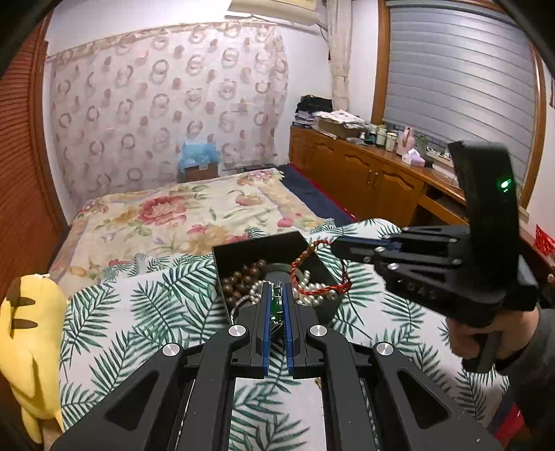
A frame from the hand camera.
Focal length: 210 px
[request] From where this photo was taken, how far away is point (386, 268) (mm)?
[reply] Close to 130 millimeters.
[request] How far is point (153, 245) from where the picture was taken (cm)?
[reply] 75.8 centimeters or so.
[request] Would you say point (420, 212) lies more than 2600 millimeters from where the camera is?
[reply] nope
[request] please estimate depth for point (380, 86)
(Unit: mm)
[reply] That's 1401 millimeters.
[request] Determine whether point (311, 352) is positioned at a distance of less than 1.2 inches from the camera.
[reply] nope
